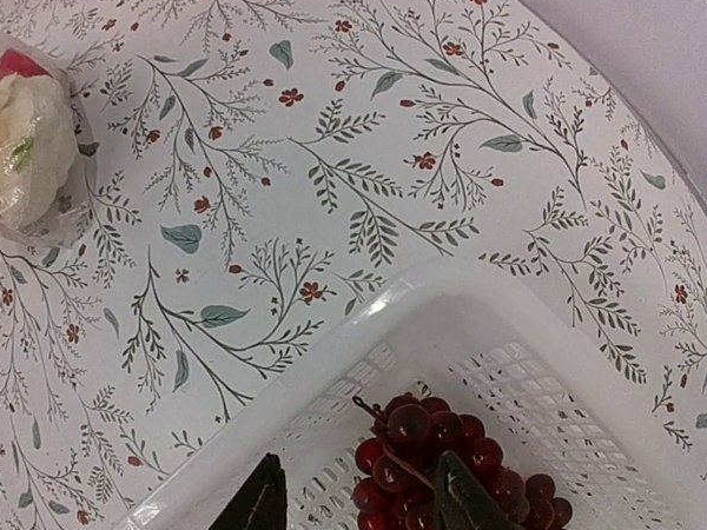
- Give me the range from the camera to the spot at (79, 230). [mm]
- That's 258mm.
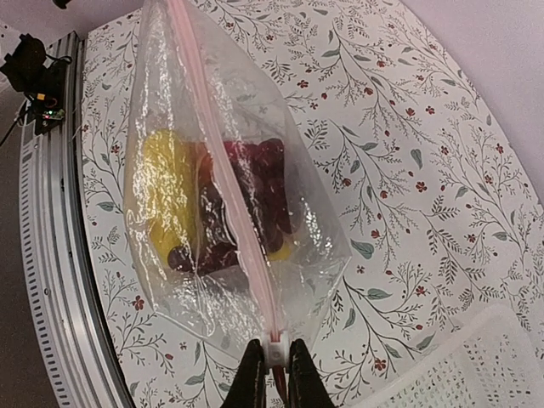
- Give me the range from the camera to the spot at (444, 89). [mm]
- That's 422mm.
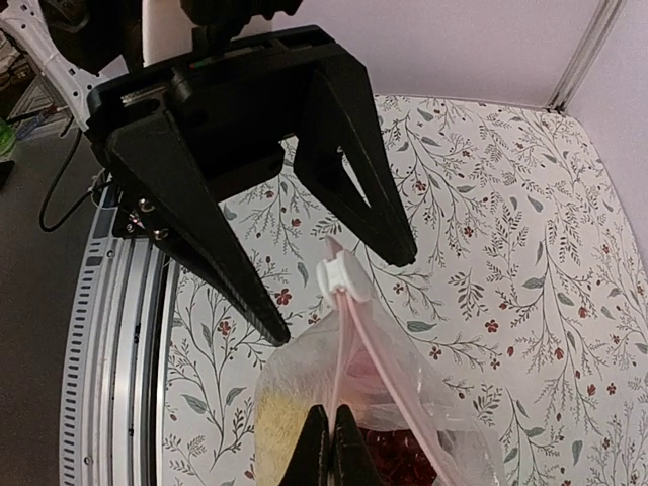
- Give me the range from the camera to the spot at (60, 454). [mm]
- That's 286mm.
